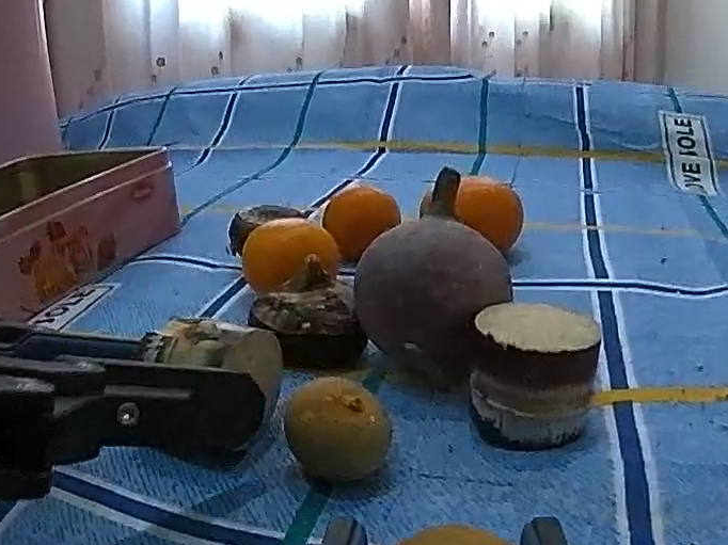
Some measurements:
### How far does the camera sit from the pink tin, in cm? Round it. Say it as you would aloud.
Twenty-four centimetres

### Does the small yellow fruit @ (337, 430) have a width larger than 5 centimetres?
No

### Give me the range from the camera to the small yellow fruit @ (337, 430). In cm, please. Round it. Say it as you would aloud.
Fifteen centimetres

